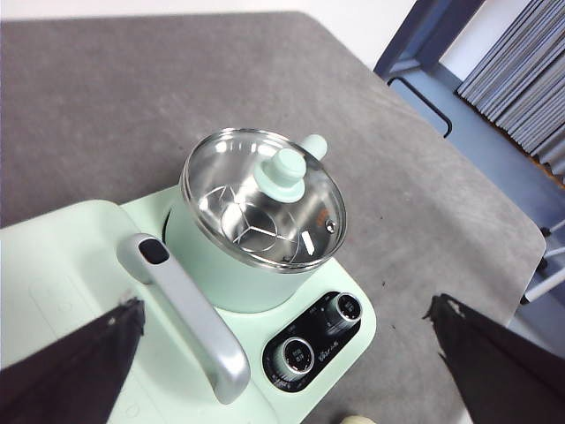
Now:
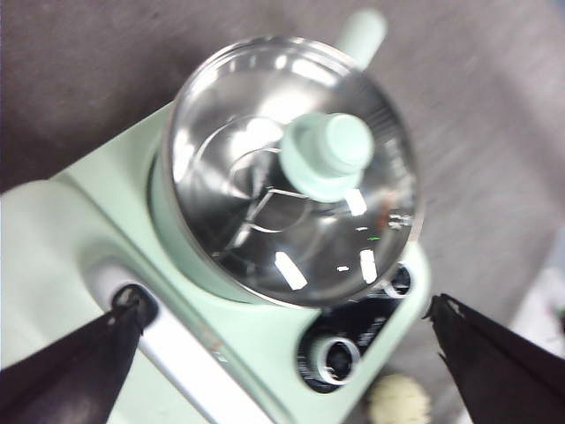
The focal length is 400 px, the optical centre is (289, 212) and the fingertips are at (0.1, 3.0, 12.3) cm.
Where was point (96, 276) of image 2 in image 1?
[130, 242]
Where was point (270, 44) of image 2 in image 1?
[248, 132]
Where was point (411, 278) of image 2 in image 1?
[360, 306]
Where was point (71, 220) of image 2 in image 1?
[117, 222]
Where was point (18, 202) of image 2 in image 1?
[85, 207]
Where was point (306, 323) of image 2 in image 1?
[272, 334]
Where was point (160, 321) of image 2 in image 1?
[168, 261]
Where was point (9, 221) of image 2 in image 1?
[77, 215]
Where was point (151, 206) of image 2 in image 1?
[165, 236]
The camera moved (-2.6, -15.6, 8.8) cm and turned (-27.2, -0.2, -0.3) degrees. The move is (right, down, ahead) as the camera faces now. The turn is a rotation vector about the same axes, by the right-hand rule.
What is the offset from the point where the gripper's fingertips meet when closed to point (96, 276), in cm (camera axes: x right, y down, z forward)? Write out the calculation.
Match in image 1: (130, 242)
Lens distortion: small
Corrected for the turn = (130, 242) rotated by (27.2, 0.2, 0.3) degrees = (119, 42)
Disparity in y = 42 − 276 = -234 px
Pixels from centre = 42 − 212 = -170 px
Depth = (focal length × move down − pixels from centre × move ahead) / disparity = (400 × (-15.6) − (-170) × 8.8) / (-234) = (-6240 − (-1496)) / (-234) = -4744 / (-234) = 20.3 cm
Right of the camera = (x − centre x) × depth / focal length = (96 − 289) × 20.3 / 400 = -9.8 cm
Down from the camera = (y − centre y) × depth / focal length = (276 − 212) × 20.3 / 400 = 3.2 cm
Offset = (right, down, depth) − fingertips = (-9.8, 3.2, 20.3) − (0.1, 3.0, 12.3) = (-9.9, 0.2, 8.0) cm
If I closed now, would that point be between the fingertips? no
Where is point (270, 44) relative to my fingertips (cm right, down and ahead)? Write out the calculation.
Match in image 1: (248, 132)
Lens distortion: small
Corrected for the turn = (248, 132) rotated by (27.2, 0.2, 0.3) degrees = (240, -106)
Disparity in y = -106 − 44 = -150 px
Pixels from centre = -106 − 212 = -318 px
Depth = (focal length × move down − pixels from centre × move ahead) / disparity = (400 × (-15.6) − (-318) × 8.8) / (-150) = (-6240 − (-2798.4)) / (-150) = -3441.6 / (-150) = 22.9 cm
Right of the camera = (x − centre x) × depth / focal length = (270 − 289) × 22.9 / 400 = -1.1 cm
Down from the camera = (y − centre y) × depth / focal length = (44 − 212) × 22.9 / 400 = -9.6 cm
Offset = (right, down, depth) − fingertips = (-1.1, -9.6, 22.9) − (0.1, 3.0, 12.3) = (-1.2, -12.6, 10.6) cm
If I closed now, would that point be between the fingertips? no
